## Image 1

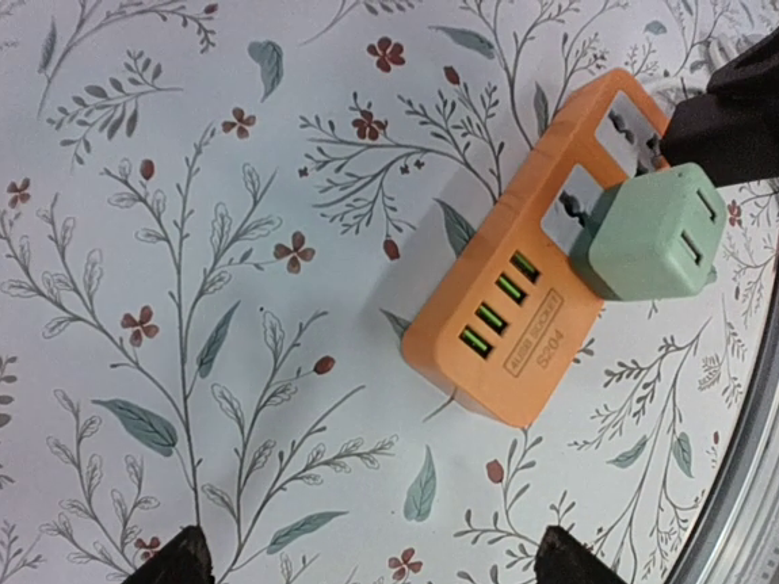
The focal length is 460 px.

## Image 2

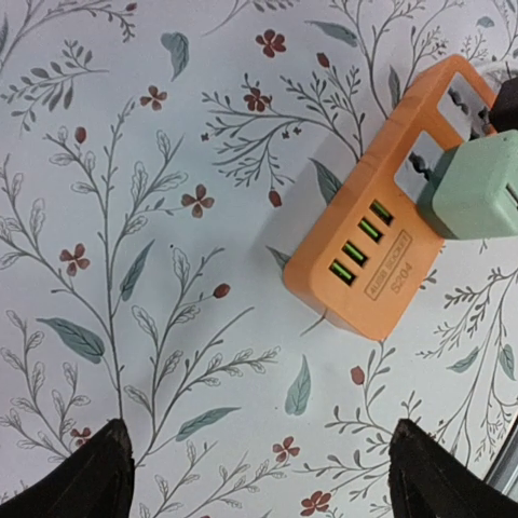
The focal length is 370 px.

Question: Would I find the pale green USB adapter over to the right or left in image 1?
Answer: Right.

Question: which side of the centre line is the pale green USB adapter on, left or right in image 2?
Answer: Right.

